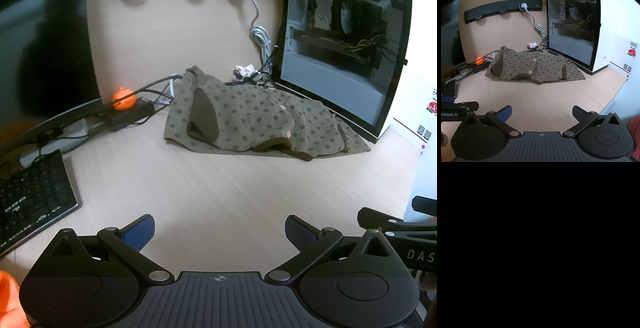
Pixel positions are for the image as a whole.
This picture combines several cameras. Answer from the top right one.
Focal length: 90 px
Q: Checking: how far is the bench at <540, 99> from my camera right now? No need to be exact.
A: The camera is 0.28 m from the bench at <540, 99>.
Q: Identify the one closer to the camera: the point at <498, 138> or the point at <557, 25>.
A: The point at <498, 138> is the nearer one.
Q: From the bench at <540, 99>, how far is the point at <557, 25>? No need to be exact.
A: It's about 0.43 m.
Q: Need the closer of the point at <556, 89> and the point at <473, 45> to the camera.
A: The point at <556, 89> is closer.
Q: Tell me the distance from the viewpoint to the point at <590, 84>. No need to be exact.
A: The camera is 0.32 m from the point at <590, 84>.
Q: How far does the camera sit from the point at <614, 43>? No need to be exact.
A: Approximately 0.34 m.
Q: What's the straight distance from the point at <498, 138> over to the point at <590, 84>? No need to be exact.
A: roughly 0.35 m
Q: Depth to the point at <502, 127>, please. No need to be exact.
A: I'd estimate 0.06 m.
